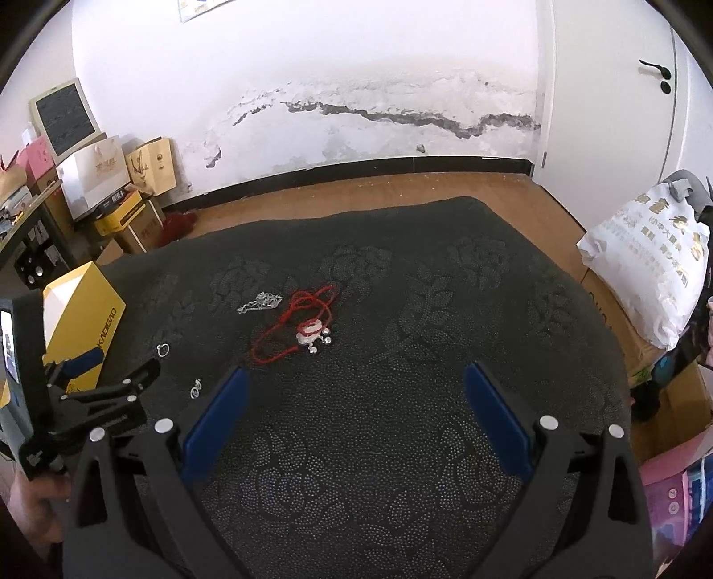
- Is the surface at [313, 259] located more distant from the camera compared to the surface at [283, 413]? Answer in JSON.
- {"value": true}
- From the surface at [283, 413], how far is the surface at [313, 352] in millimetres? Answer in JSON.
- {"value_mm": 69}
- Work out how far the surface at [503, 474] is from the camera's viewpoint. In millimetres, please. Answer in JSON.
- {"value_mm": 164}
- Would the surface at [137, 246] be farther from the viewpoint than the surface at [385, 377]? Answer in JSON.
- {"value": true}
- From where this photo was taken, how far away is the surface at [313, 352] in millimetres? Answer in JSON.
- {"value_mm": 269}
